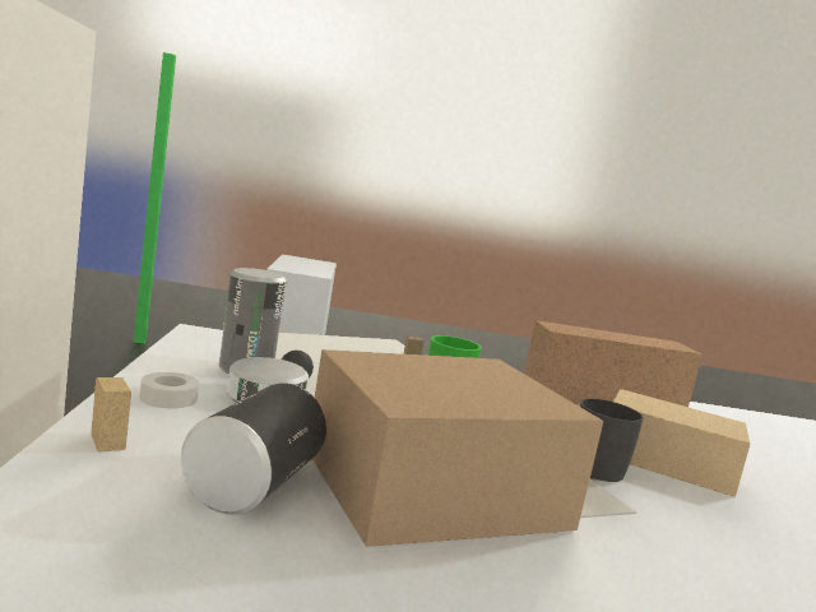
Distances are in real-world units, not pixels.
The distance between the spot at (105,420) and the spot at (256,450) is 16.1 centimeters.
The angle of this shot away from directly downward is 80°.
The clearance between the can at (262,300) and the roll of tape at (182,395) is 7.7 centimeters.
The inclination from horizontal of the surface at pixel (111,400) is 90°.
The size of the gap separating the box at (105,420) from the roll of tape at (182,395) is 7.4 centimeters.
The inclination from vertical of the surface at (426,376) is 90°.
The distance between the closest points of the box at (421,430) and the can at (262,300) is 19.8 centimeters.
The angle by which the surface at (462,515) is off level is 90°.
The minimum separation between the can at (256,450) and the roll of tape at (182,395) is 11.6 centimeters.
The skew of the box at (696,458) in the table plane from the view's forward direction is 68°.
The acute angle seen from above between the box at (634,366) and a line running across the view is 7°.
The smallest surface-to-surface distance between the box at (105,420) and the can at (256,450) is 8.0 centimeters.
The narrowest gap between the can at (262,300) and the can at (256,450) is 20.0 centimeters.
